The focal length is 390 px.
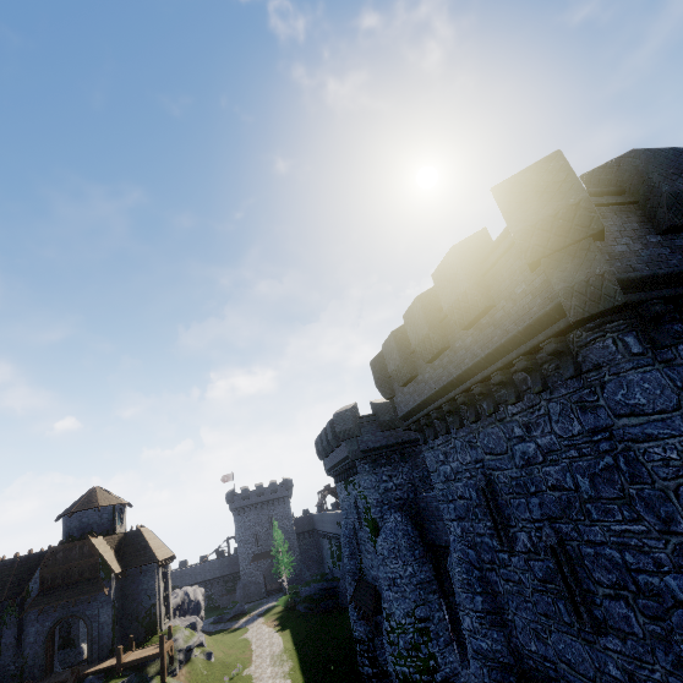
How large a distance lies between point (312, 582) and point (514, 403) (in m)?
51.9

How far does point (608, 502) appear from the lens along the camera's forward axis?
7825 mm

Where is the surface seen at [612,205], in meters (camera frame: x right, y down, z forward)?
(5.42, -2.73, 7.99)

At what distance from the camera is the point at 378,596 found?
79.9ft

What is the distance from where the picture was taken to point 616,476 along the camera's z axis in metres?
7.58

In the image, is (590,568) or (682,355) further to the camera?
(590,568)

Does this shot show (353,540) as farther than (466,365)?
Yes

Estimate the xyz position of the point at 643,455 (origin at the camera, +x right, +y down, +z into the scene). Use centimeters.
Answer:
(523, 199, 702)

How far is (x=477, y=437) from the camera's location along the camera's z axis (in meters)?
11.8

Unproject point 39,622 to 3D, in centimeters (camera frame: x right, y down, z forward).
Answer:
(-2415, 2246, 3087)

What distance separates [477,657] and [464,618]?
1012mm

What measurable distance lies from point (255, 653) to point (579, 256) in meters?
45.2

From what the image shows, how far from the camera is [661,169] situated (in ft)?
26.1

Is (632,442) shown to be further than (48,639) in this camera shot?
No

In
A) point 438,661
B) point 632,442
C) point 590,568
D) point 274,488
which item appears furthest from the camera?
point 274,488

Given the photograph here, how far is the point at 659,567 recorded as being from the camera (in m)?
7.05

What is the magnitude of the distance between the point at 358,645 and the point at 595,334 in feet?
99.9

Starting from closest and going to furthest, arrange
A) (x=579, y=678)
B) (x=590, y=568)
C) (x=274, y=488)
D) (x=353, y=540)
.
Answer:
(x=590, y=568) → (x=579, y=678) → (x=353, y=540) → (x=274, y=488)

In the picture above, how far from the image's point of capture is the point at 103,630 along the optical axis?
3140 centimetres

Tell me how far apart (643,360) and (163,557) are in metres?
43.6

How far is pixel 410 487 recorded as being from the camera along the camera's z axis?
25161 mm

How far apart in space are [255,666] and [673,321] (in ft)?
136

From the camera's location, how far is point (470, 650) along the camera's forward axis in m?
12.9
